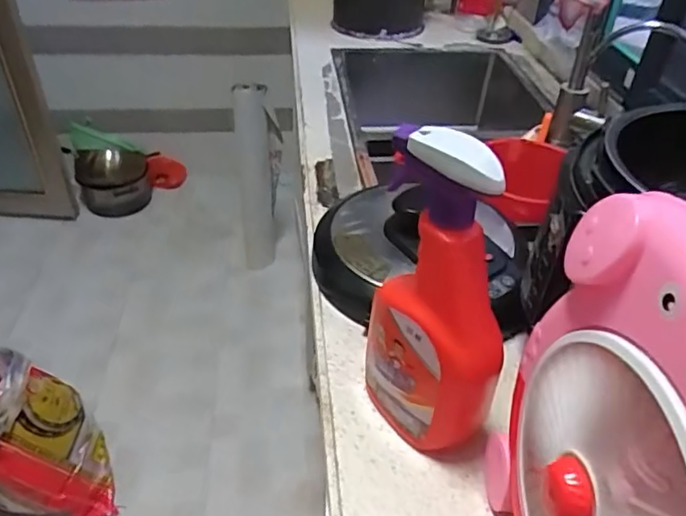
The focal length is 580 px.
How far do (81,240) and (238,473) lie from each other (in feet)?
3.954

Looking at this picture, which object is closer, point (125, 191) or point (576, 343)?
point (576, 343)

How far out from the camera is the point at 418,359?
0.468 meters

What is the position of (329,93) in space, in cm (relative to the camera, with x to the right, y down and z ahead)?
(-2.6, -32.2, 113.5)

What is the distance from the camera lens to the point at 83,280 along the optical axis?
2.126 metres

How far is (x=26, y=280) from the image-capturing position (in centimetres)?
214.3

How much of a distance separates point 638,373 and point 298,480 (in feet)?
3.735

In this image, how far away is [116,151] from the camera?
2016 millimetres

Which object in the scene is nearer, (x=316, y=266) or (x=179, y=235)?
(x=316, y=266)

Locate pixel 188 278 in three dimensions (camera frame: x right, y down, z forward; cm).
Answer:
(-54.3, 7.2, 203.3)

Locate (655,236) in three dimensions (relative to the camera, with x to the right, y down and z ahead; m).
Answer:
(0.165, -0.011, 0.305)

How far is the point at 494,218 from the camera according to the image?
76.3 cm

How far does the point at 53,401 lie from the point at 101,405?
43.7 cm

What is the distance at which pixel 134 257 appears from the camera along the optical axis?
2.093 m

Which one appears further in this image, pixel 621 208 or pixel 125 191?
pixel 125 191

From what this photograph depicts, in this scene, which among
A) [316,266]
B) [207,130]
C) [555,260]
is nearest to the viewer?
[555,260]

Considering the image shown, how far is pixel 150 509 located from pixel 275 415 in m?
0.359

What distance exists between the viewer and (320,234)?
709mm

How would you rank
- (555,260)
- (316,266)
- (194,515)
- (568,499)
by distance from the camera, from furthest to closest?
1. (194,515)
2. (316,266)
3. (555,260)
4. (568,499)

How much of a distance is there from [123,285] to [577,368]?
1956mm

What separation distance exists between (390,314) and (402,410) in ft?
0.309

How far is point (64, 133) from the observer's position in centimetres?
201.3

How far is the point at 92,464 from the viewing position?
1.291 metres
